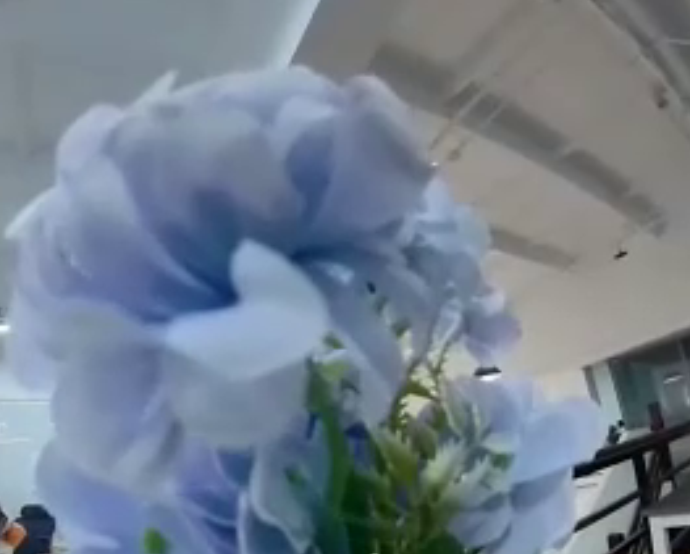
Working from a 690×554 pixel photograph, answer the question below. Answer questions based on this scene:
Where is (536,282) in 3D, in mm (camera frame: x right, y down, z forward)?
(3271, -1, 6530)

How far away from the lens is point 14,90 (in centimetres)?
220.4

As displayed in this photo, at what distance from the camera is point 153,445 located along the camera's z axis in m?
0.060

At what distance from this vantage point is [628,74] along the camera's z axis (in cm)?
283.9

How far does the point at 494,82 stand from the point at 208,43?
204.9cm

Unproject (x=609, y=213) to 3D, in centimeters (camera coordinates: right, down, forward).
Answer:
(352.7, -97.7, 491.9)

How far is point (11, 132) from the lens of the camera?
246.4 centimetres

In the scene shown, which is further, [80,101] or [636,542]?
[80,101]

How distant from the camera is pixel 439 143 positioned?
3.359 m

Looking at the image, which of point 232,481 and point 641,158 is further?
point 641,158

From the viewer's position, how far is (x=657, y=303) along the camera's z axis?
5.127 meters

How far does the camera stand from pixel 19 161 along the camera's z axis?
8.861 feet

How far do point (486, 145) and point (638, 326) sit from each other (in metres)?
3.969

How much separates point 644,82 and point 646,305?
12.198ft

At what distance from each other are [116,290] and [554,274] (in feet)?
23.865

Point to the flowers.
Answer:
(258, 384)

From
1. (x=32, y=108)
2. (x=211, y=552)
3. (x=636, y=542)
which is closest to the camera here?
(x=211, y=552)

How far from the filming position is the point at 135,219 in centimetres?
6.6
